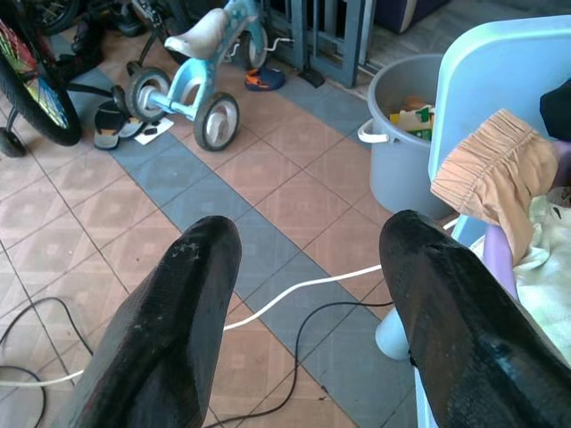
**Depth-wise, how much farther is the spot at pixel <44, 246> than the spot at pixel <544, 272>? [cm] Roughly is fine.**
75 cm

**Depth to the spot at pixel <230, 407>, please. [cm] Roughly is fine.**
75 cm

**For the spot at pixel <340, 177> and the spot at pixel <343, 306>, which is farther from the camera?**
The spot at pixel <340, 177>

